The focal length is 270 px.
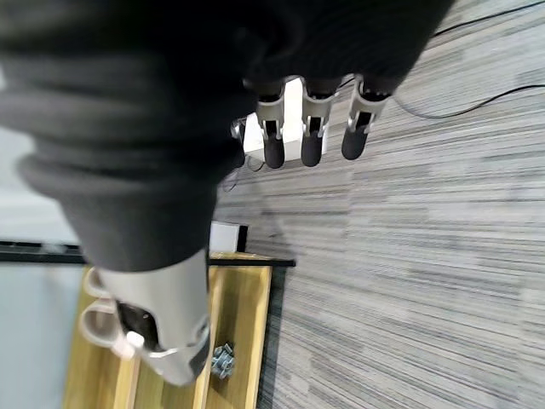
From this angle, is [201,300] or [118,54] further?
[201,300]

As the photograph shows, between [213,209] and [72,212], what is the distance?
29 mm

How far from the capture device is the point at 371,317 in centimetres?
67.3

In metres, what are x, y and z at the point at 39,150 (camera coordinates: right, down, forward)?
(-0.039, -0.012, 0.048)

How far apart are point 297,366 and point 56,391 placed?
638 millimetres

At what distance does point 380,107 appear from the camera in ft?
0.455

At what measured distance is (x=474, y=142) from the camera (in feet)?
1.865

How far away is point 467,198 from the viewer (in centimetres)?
56.5

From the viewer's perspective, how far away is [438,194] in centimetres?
60.4

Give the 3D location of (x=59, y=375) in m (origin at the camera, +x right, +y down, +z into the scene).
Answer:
(-0.494, 0.388, 0.664)

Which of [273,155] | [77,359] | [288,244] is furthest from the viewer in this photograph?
[288,244]

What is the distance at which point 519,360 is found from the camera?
468 mm

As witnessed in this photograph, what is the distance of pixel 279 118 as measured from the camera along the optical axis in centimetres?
15.3

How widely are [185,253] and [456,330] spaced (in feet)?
2.227

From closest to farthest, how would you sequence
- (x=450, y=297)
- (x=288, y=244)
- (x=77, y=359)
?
(x=450, y=297)
(x=77, y=359)
(x=288, y=244)

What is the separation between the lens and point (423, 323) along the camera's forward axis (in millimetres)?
590

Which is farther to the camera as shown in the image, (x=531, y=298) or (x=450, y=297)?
(x=450, y=297)

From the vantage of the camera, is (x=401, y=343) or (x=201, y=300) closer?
(x=201, y=300)

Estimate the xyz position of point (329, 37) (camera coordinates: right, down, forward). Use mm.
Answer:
(16, -41, 61)

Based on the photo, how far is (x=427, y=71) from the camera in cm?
66.1

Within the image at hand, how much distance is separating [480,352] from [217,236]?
0.788 m

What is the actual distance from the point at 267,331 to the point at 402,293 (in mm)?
475

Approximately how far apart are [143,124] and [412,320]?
0.714m
